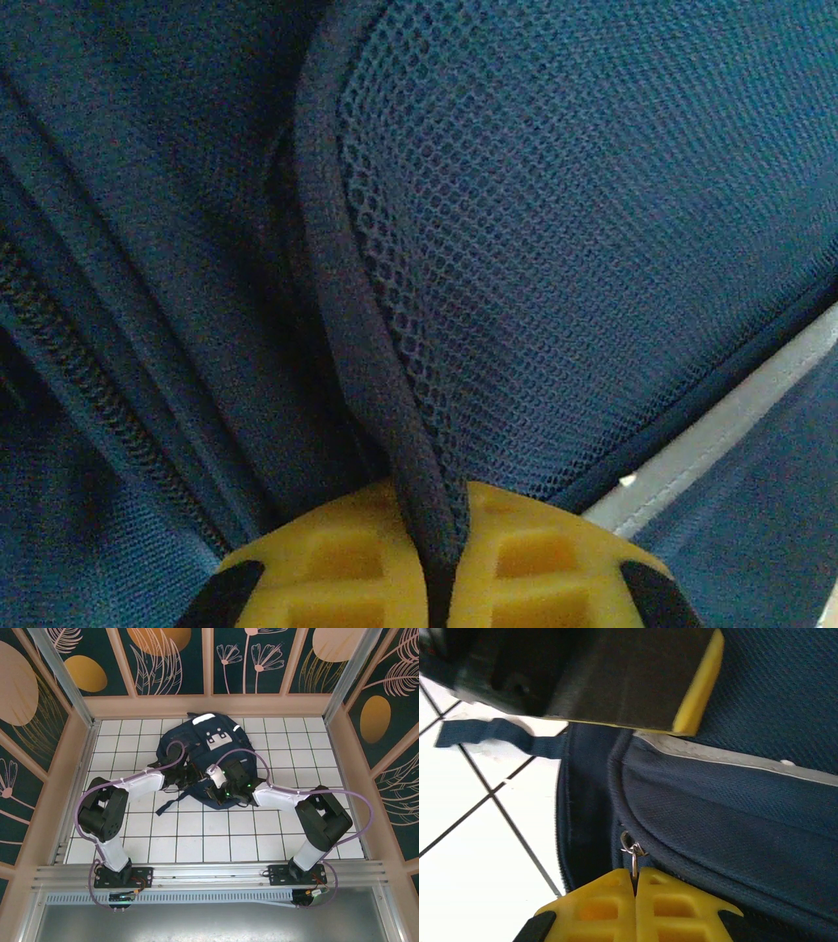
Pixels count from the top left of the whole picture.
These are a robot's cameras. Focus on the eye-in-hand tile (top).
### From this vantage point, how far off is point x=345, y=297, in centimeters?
Around 6.6cm.

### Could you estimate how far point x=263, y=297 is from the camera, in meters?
The camera is 0.086m from point x=263, y=297.

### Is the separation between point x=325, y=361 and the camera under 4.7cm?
No.

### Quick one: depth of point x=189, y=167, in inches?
3.0in from the camera.

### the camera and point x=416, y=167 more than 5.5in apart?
No.

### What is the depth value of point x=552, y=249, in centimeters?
Point x=552, y=249 sits about 9.4cm away.

